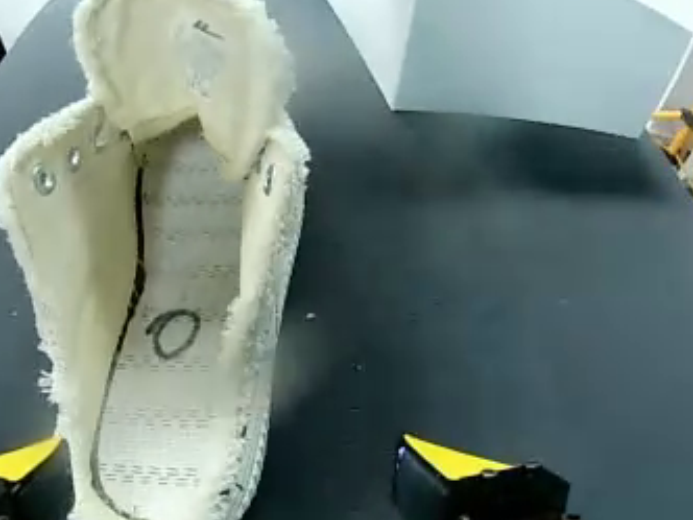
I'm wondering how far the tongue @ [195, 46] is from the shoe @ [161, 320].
Around 11.8 cm.
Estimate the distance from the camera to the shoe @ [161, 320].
Looks like 18.1 cm.
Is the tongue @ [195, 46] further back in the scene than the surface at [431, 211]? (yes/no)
no
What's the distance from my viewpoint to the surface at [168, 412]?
Depth: 15.8 cm.
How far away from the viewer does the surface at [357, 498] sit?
That's 16.4 cm.
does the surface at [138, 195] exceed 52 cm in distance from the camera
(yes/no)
no
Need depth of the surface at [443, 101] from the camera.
About 31.4 cm.
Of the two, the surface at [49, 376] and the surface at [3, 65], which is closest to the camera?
The surface at [49, 376] is nearer the lens.
